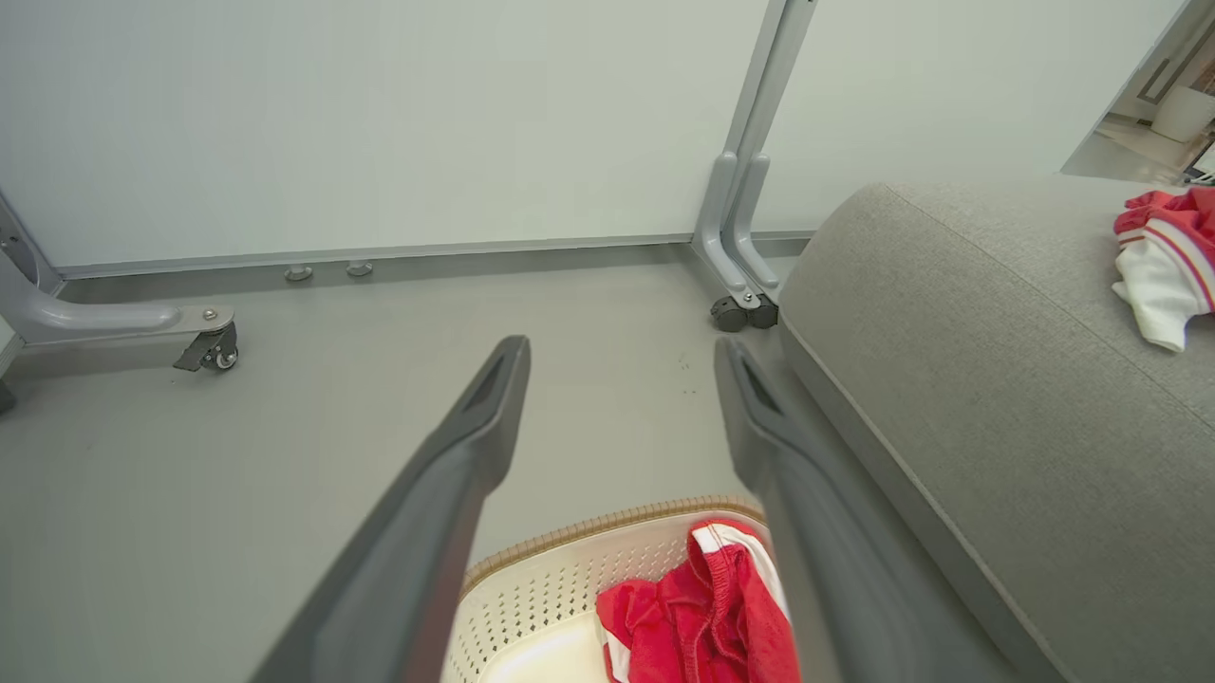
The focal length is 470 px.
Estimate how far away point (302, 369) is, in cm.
59.8
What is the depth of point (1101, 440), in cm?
33.6
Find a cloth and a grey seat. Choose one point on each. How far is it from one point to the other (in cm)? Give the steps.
Cloth: at (694, 629), depth ≈ 38.7 cm
Grey seat: at (1022, 420), depth ≈ 38.2 cm
Difference in the image plane ≈ 32.9 cm
Depth difference = 38.7 - 38.2 = 0.5 cm
Total distance = √(difference in the image plane² + depth difference²) = √(32.9² + 0.5²) = 32.9 cm
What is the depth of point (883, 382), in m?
0.506
